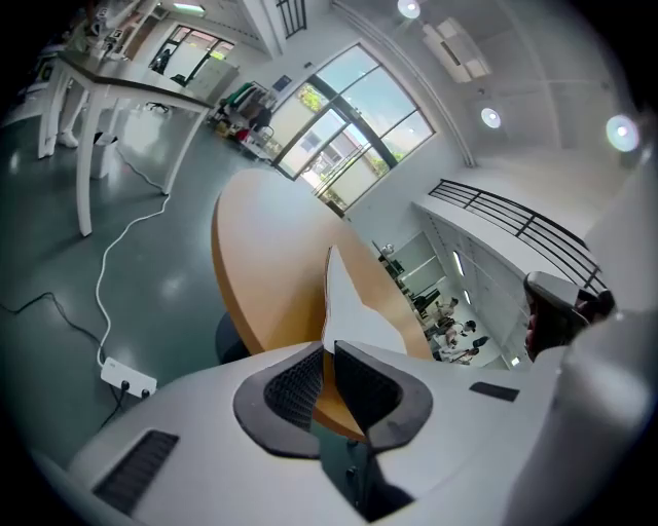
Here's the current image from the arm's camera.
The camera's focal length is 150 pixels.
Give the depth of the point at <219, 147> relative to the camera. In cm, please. 198.7cm
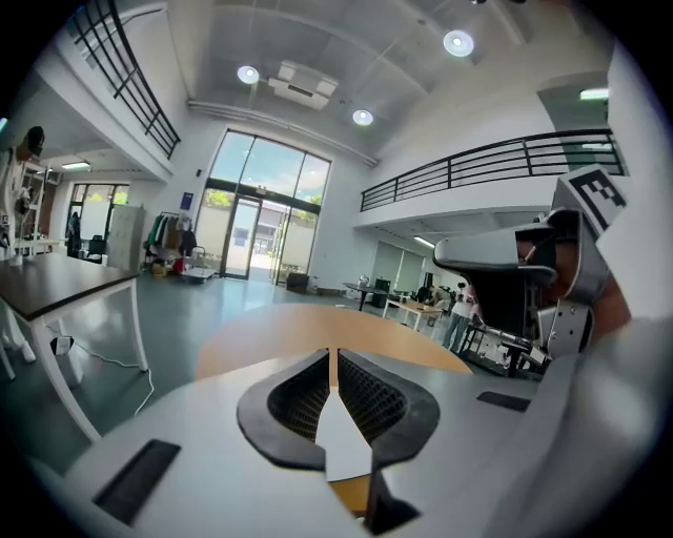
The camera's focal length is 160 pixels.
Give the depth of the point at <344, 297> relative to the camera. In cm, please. 462.8cm
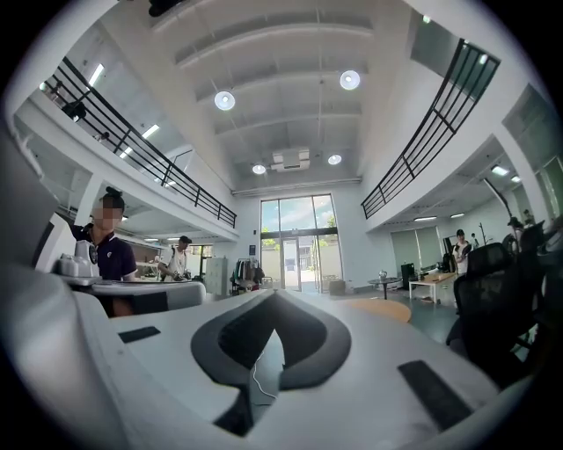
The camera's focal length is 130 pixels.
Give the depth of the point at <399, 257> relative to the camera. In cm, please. 404.0cm
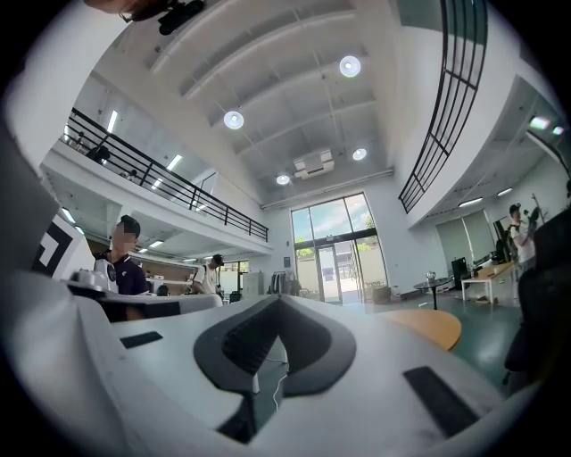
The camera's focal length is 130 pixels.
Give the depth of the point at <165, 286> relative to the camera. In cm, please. 472.0cm
